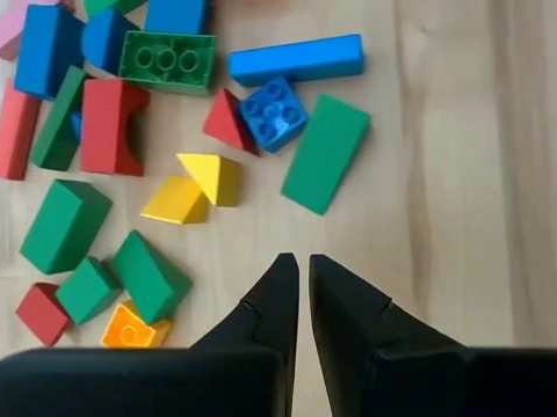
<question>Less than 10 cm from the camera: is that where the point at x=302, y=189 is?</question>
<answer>nope</answer>
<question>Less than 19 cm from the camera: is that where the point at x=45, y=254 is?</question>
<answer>nope</answer>
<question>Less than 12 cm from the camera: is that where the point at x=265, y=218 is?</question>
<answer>nope</answer>
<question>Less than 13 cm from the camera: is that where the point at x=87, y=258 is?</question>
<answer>nope</answer>
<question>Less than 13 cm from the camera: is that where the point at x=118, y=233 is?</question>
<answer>nope</answer>
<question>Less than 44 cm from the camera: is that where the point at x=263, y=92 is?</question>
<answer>yep</answer>
